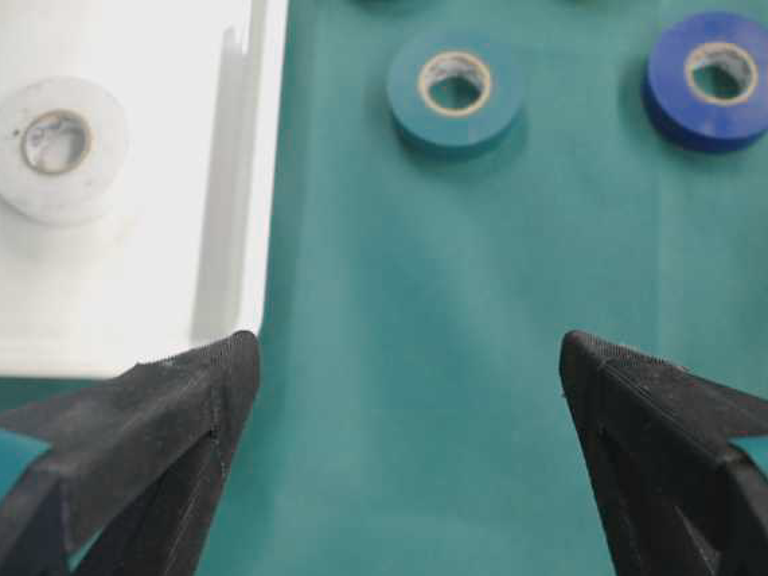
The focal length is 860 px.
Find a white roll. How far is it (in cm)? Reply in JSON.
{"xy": [55, 144], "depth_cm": 45.0}
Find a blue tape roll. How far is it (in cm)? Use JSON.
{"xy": [701, 121], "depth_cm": 44.1}
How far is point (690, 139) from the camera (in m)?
0.446
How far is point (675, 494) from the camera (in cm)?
10.8
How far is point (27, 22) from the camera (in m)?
0.480
